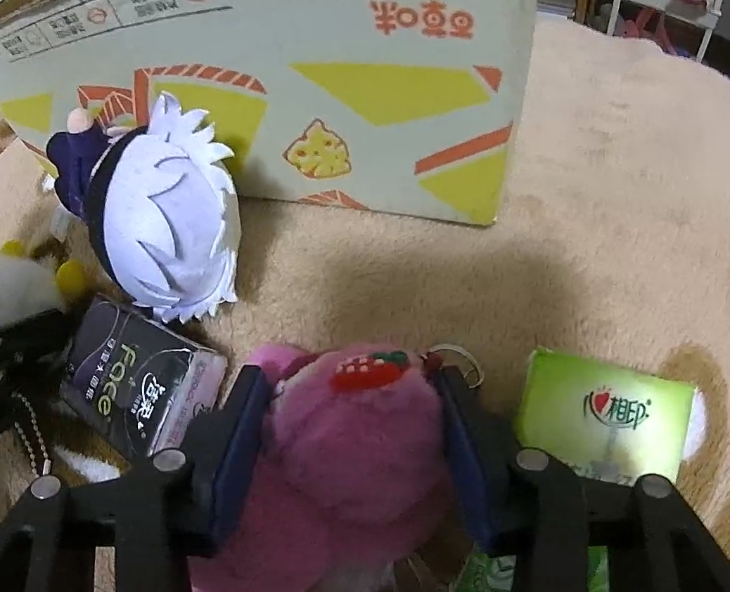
Q: Give me the depth of the black tissue pack. [inches] Roughly is fine. Not visible? Then just say absent.
A: about 5 inches
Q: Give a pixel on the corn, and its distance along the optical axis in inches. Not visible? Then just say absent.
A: absent
Q: Camera-to-pixel x=18, y=234 range? [inches] Roughly is fine.
A: about 8 inches
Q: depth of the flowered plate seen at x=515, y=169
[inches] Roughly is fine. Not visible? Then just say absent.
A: absent
Q: The pink plush bear seen at x=344, y=468: more than 3 inches from the lens or not? Reply YES or NO. Not visible? Then just say absent.
A: YES
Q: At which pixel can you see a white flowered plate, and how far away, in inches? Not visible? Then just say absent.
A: absent
Q: Point to the cardboard box, then give the depth in inches. Not visible? Then just say absent.
A: x=352, y=81, 4 inches
